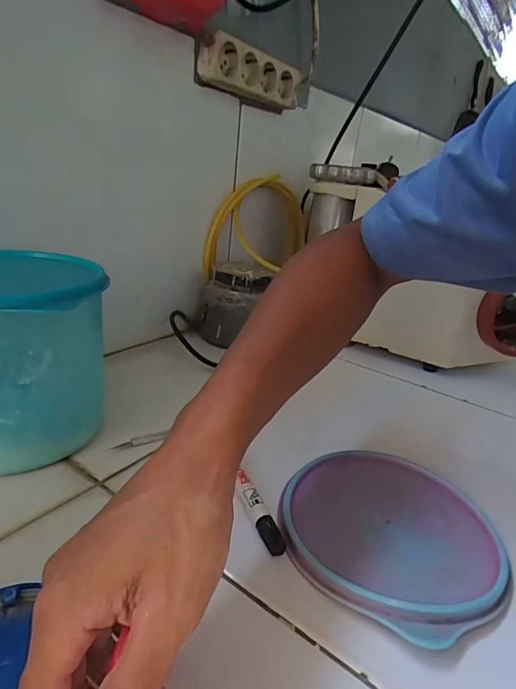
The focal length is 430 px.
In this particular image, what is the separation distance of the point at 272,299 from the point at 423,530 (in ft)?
0.71

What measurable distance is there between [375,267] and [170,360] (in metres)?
0.37

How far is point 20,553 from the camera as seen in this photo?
28.7 cm

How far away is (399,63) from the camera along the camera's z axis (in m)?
0.98

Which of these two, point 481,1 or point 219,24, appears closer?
point 219,24

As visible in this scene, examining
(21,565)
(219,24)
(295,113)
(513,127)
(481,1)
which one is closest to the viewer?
(513,127)

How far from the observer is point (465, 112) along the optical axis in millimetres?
1433

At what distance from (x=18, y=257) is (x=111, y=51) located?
1.083 ft

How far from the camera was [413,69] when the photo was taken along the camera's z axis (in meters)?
1.06

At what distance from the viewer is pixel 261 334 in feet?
0.86

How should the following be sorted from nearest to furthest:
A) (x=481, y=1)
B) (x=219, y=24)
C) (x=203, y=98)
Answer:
(x=219, y=24)
(x=203, y=98)
(x=481, y=1)

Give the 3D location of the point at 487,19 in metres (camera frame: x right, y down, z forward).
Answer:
(0.828, -1.172, 1.537)

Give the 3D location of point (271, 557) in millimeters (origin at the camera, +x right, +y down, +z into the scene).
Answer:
(9, 149, 299)

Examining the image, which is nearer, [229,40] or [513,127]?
[513,127]

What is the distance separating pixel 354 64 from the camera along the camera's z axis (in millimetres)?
853

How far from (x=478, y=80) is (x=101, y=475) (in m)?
1.72

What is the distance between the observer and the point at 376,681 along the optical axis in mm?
233

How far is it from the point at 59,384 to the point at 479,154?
338 millimetres

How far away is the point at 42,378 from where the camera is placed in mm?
333

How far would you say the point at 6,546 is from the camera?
0.953 feet

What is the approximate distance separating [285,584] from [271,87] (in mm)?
666

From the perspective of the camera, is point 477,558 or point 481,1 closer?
point 477,558

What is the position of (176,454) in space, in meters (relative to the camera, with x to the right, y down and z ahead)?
(-0.038, 0.051, 0.199)
